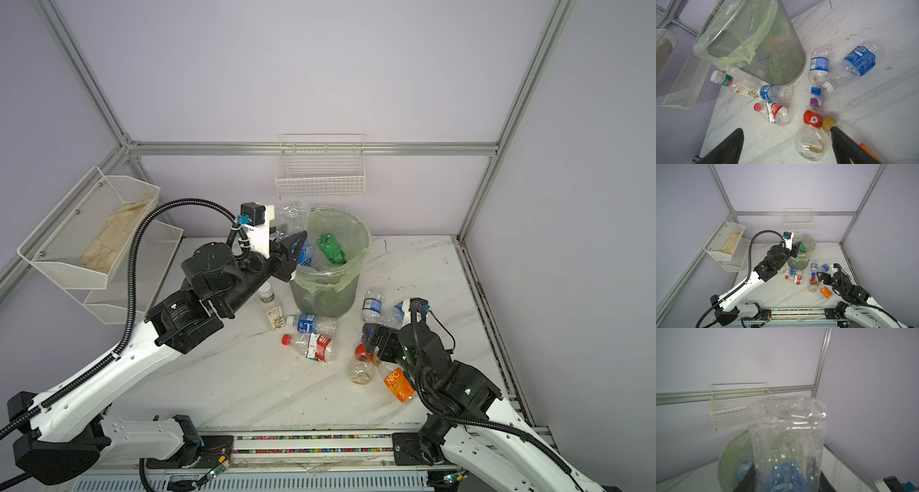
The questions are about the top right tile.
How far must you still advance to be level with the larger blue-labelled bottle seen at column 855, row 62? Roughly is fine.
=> 164 millimetres
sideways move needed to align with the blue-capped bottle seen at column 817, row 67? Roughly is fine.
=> 104 millimetres right
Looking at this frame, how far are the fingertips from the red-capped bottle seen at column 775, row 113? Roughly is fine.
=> 217 millimetres
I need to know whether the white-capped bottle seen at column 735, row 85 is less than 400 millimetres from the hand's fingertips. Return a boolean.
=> true
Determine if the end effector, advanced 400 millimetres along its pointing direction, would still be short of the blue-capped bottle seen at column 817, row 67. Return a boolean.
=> false
